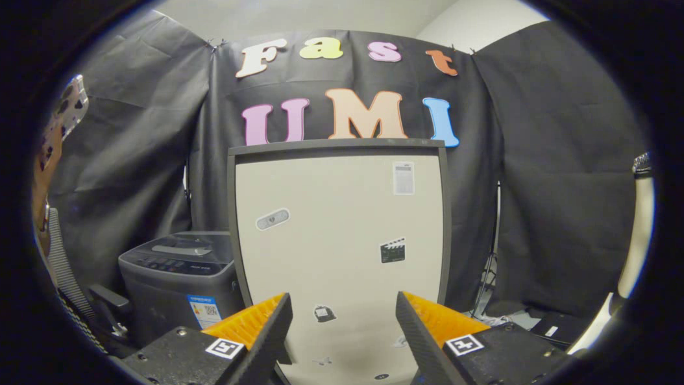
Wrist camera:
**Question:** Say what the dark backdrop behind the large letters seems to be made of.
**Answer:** The backdrop seems to be made of black fabric or a similar sheet material.

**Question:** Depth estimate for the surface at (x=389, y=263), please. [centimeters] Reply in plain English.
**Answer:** Judging by eye, the surface at (x=389, y=263) is 33.6cm from the camera.

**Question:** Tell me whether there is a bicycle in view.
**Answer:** No, there isn't.

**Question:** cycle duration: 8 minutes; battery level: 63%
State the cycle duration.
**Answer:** The cycle duration is 8 minutes.

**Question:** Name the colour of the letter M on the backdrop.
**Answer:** The letter M is orange.

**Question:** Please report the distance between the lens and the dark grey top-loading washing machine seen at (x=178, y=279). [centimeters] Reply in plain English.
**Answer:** Measured from the camera, the dark grey top-loading washing machine seen at (x=178, y=279) is 30.7cm away.

